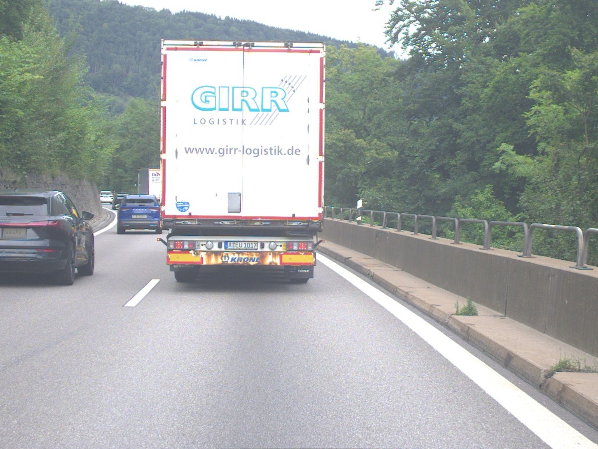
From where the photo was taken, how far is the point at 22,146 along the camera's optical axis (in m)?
38.3

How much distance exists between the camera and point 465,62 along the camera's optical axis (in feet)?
189

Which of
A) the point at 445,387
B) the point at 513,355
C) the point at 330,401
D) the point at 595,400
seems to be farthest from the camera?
the point at 513,355

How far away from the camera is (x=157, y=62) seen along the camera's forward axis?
751 inches

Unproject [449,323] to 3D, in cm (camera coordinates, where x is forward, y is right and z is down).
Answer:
(1570, 184, 120)

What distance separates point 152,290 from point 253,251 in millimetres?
2070

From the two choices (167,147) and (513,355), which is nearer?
(513,355)

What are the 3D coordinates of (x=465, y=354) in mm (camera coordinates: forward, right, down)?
(12707, 1650, 1283)

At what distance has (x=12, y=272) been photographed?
1996cm

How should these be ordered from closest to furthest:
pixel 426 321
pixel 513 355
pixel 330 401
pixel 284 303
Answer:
pixel 330 401, pixel 513 355, pixel 426 321, pixel 284 303

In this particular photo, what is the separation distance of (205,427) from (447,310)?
26.3 ft

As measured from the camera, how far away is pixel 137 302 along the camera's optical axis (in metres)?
18.4

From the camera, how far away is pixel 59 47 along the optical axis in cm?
4253

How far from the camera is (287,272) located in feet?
69.6

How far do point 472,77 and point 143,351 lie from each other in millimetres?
43505

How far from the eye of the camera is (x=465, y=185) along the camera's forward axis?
185 feet

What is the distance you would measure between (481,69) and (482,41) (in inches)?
76.2

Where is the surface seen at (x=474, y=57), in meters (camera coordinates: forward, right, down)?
(57.16, 7.83, -7.38)

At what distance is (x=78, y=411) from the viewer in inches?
365

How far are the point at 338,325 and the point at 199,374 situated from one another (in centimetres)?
456

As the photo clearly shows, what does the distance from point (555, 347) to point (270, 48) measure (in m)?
8.35

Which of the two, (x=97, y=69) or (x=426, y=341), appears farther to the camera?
(x=97, y=69)

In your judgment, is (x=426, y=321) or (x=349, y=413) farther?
(x=426, y=321)
